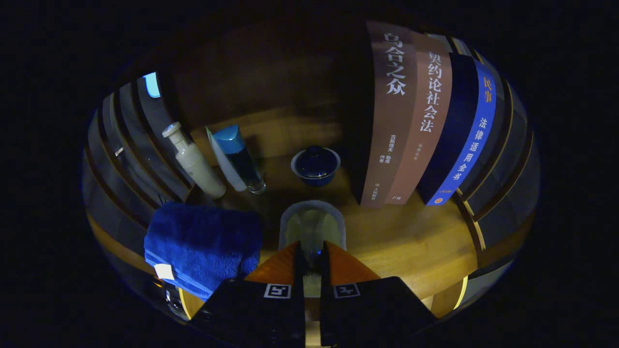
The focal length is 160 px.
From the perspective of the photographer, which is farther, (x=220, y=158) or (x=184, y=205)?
(x=220, y=158)

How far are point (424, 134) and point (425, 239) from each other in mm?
162

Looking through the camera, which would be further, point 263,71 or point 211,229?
point 263,71

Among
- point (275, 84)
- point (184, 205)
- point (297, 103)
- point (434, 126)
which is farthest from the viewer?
point (297, 103)

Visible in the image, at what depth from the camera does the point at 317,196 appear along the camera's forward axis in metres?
0.248

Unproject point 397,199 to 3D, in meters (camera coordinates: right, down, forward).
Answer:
(0.122, 0.031, 0.206)

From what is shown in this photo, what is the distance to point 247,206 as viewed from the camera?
25.1 cm

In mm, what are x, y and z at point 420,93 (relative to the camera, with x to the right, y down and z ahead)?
(87, -81, 86)

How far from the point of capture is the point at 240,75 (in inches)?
7.52

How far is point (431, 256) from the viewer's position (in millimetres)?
144

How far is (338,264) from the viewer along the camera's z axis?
0.095 meters

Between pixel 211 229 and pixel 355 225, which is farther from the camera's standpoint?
pixel 355 225

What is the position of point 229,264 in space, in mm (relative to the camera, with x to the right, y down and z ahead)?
(-89, 102, 128)

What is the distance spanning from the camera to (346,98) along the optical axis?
0.772ft

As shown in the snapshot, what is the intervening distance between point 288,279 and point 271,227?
0.149 metres

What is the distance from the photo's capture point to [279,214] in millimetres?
233

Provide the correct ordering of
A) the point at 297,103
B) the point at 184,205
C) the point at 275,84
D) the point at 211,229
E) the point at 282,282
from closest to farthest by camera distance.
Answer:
the point at 282,282 → the point at 211,229 → the point at 184,205 → the point at 275,84 → the point at 297,103

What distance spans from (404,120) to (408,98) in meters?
0.024

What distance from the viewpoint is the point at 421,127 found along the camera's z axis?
0.113m

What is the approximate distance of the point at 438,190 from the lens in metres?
0.170

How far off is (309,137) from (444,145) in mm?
240

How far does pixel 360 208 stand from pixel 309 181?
0.088 meters

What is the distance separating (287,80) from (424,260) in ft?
1.219
